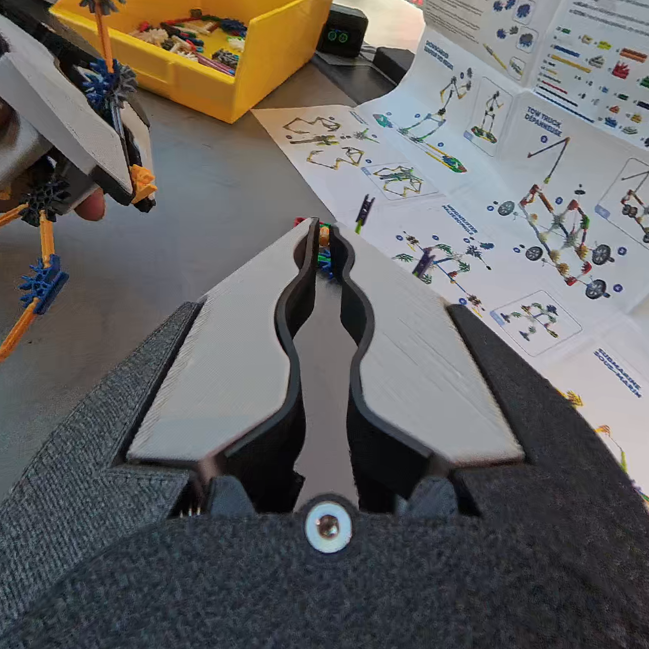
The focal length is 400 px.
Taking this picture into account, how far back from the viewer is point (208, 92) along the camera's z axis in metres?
0.355

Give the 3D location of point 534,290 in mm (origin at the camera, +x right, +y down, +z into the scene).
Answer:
(183, -33, 348)

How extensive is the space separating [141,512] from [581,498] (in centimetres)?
6.4

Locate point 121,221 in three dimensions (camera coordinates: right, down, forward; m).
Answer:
(-0.143, -0.076, 0.280)

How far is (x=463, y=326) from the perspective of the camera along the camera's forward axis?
0.297ft

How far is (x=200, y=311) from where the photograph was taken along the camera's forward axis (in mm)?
95

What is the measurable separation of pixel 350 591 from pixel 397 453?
24 mm

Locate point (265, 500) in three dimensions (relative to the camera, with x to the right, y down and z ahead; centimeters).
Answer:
(-2.7, 7.9, 20.1)

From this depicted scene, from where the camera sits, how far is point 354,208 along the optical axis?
358mm

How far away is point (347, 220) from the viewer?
344mm

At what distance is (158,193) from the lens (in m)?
0.306

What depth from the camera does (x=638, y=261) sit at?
1.035ft

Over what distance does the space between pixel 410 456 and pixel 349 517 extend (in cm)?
1.7

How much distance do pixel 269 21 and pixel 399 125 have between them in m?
0.198

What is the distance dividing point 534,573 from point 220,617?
3.6 centimetres

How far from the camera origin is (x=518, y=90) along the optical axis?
34.7 centimetres

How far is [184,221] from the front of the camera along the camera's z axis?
29.5cm
